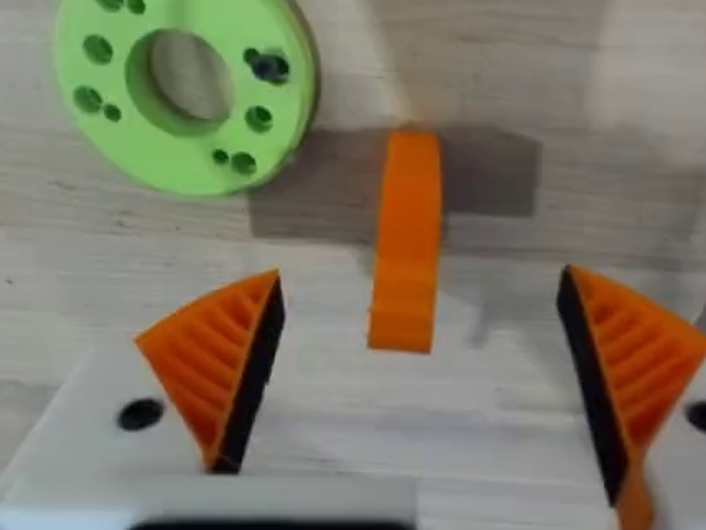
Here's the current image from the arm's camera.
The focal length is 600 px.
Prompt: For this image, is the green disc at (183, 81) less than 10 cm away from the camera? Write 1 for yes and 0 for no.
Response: 0

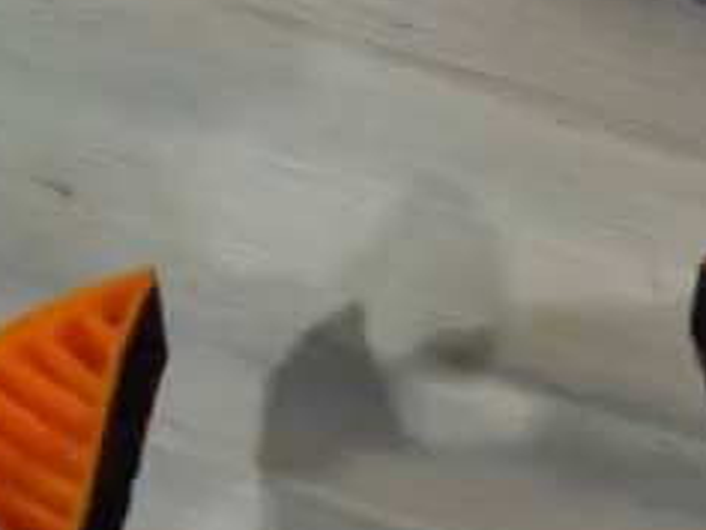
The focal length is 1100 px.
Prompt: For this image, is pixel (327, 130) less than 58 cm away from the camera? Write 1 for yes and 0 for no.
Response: 1

